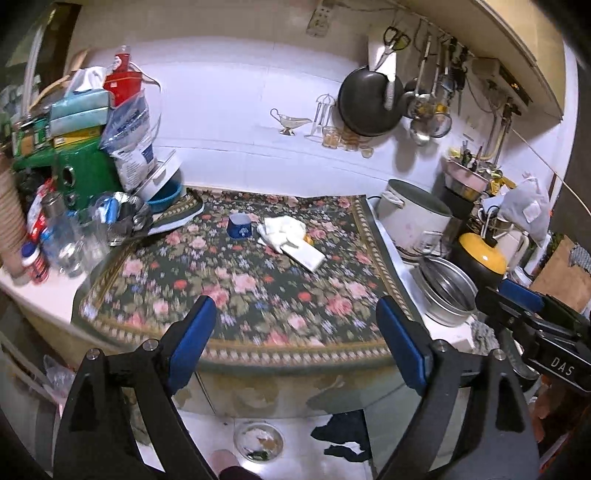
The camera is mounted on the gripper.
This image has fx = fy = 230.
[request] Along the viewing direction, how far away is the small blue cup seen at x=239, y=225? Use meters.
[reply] 0.563
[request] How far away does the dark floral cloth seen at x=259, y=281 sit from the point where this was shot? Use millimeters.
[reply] 473
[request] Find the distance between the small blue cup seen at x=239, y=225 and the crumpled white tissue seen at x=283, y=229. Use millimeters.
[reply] 113
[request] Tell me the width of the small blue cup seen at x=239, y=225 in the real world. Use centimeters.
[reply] 6.6
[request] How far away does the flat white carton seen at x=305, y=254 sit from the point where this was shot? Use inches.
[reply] 21.1
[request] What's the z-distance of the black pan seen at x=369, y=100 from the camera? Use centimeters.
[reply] 53.6
